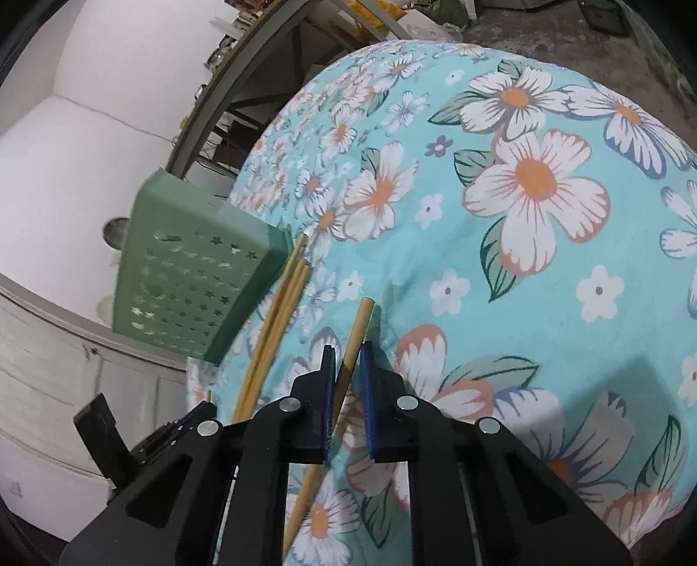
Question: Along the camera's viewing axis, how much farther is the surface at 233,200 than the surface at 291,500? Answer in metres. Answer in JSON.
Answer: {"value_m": 0.362}

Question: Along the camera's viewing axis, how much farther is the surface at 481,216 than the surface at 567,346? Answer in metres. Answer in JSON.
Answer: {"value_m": 0.039}

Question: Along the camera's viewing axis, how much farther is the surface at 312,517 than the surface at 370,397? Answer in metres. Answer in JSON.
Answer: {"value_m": 0.022}

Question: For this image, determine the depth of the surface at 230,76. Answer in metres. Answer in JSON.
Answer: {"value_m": 0.523}

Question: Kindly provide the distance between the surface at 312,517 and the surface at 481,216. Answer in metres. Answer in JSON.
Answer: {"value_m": 0.175}

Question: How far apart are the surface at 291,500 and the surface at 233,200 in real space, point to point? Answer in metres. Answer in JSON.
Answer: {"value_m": 0.510}

